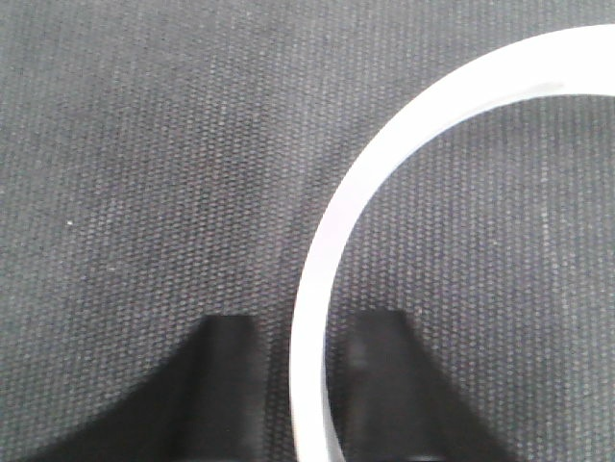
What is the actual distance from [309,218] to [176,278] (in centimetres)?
4.1

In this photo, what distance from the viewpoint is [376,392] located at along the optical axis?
7.8cm

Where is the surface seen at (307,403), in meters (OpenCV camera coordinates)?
(0.002, 0.039, 0.095)

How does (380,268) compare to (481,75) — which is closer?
(481,75)

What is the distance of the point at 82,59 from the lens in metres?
0.148

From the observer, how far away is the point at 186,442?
6.9 cm

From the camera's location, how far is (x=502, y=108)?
138 mm

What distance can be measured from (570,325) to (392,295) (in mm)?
47

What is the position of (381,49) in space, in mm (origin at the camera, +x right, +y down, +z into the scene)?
(26, -48, 144)

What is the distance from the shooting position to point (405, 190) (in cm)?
13.5

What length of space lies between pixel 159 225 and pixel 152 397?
2.70 inches

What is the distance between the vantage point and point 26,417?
0.128m

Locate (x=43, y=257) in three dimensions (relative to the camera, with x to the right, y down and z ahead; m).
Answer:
(-0.072, 0.014, 0.136)

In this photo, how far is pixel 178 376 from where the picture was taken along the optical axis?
81 mm

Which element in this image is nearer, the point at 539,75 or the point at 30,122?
the point at 539,75

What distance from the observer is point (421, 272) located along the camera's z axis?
5.14 inches

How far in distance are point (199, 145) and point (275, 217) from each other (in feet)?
0.103

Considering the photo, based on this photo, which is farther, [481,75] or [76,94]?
[76,94]

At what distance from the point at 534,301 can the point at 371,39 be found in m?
0.088

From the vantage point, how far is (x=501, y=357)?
12.5cm
